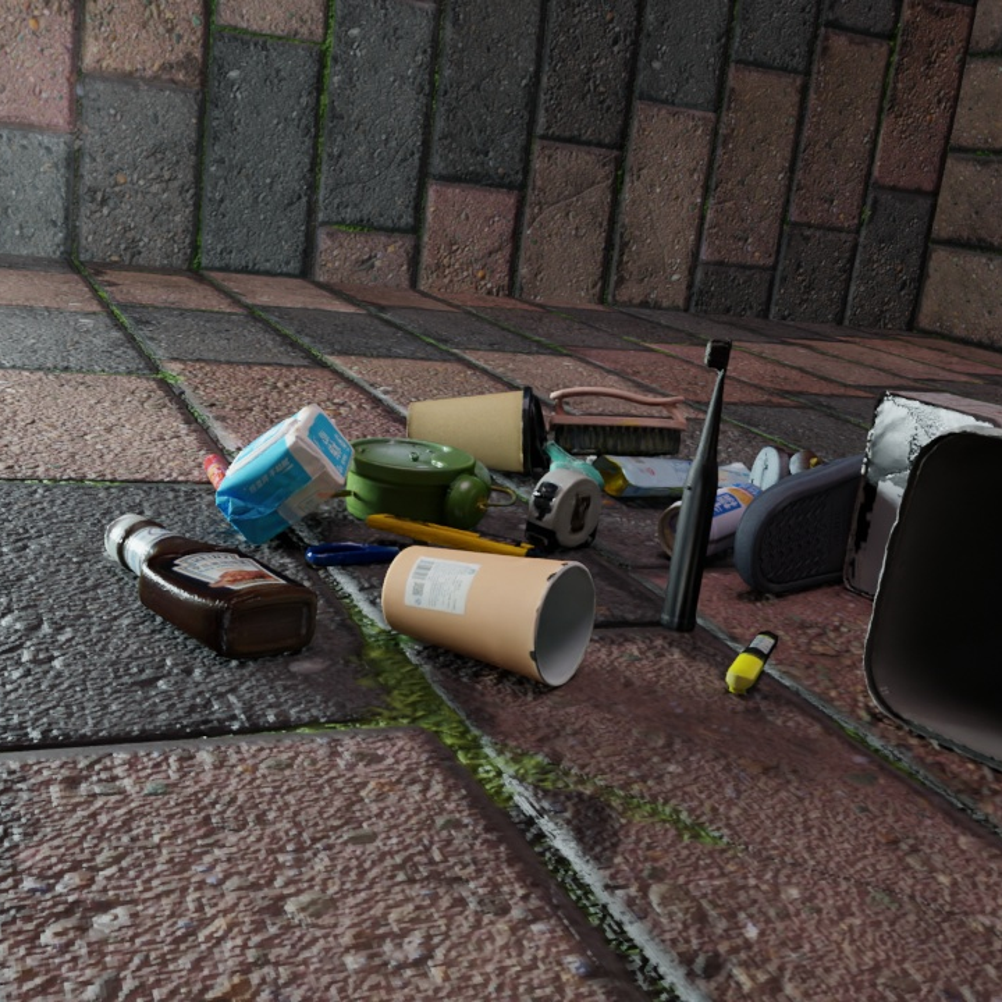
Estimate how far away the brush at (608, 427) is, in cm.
134.2
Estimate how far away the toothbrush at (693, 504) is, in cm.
90.5
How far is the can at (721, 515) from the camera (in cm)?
113.9
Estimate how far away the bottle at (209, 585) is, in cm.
83.6
